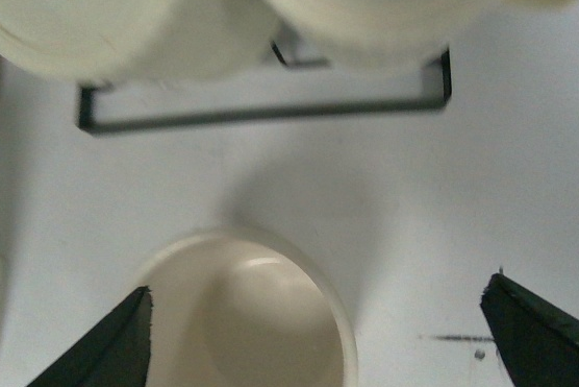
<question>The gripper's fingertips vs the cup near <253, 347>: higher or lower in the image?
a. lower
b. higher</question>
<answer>b</answer>
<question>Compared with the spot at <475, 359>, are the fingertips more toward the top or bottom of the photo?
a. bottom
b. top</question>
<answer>b</answer>
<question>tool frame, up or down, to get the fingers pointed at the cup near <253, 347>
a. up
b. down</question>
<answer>b</answer>
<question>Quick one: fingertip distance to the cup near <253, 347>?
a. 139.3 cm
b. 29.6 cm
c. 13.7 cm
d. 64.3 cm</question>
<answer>c</answer>
